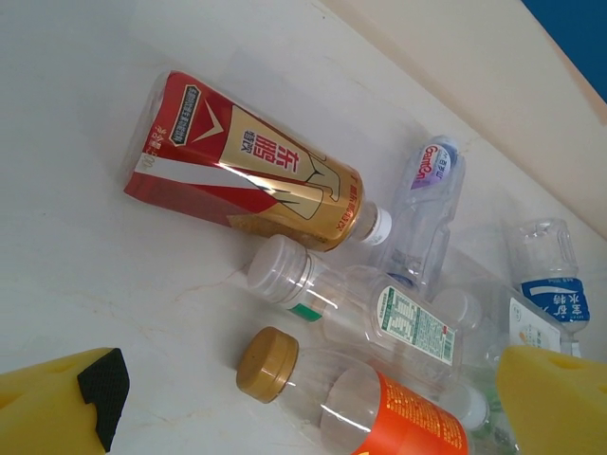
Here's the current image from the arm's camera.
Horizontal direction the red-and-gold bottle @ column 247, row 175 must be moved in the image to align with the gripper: right.
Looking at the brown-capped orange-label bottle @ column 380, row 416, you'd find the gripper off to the left in this shot.
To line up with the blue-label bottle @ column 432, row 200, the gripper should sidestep right.
